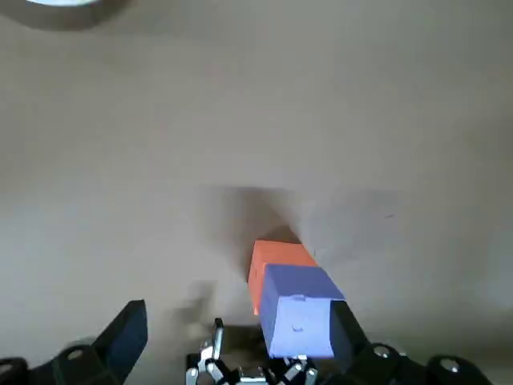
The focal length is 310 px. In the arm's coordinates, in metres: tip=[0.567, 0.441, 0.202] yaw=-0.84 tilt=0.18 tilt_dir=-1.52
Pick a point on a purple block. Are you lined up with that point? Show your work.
Purple block: at (298, 293)
Where the gripper would land: (224, 203)
Offset right in the picture ~ 0.052 m
Offset up in the picture ~ -0.045 m
Picture right, in the arm's axes = (cos(yaw), sin(yaw)) = (cos(-0.84), sin(-0.84)) = (0.667, -0.745)
Picture up, in the arm's axes = (-sin(yaw), cos(yaw)) = (0.745, 0.667)
Move = offset right * picture right + offset up * picture up = 0.052 * (0.667, -0.745) + (-0.045) * (0.745, 0.667) = (0.001, -0.069) m
Target = tip + move = (0.567, 0.441) + (0.001, -0.069) = (0.568, 0.372) m
Length of the move = sqrt(0.001**2 + (-0.069)**2) = 0.069 m
Lined up (within 0.02 m)? 0.069 >= 0.02, so no
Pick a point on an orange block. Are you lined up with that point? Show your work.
Orange block: at (268, 252)
Where the gripper would land: (224, 203)
Offset right in the picture ~ 0.042 m
Offset up in the picture ~ -0.046 m
Picture right, in the arm's axes = (cos(yaw), sin(yaw)) = (cos(-0.84), sin(-0.84)) = (0.667, -0.745)
Picture up, in the arm's axes = (-sin(yaw), cos(yaw)) = (0.745, 0.667)
Move = offset right * picture right + offset up * picture up = 0.042 * (0.667, -0.745) + (-0.046) * (0.745, 0.667) = (-0.006, -0.062) m
Target = tip + move = (0.567, 0.441) + (-0.006, -0.062) = (0.561, 0.379) m
Length of the move = sqrt((-0.006)**2 + (-0.062)**2) = 0.062 m
Lined up (within 0.02 m)? 0.062 >= 0.02, so no
